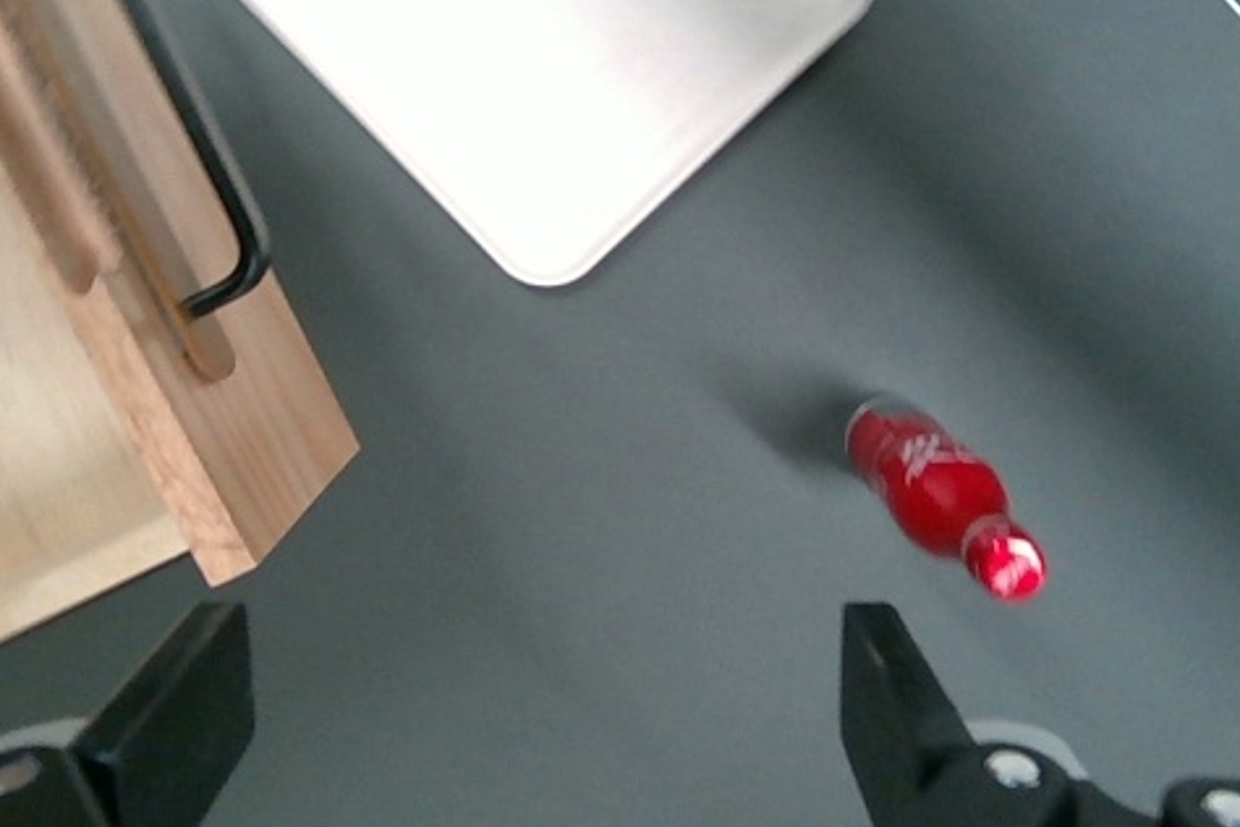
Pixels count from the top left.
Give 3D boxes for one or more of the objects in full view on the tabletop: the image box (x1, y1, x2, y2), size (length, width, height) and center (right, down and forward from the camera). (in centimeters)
1. red soda bottle: [845, 395, 1046, 602], [4.7, 4.4, 18.7], [15.0, 3.0, 51.0] cm

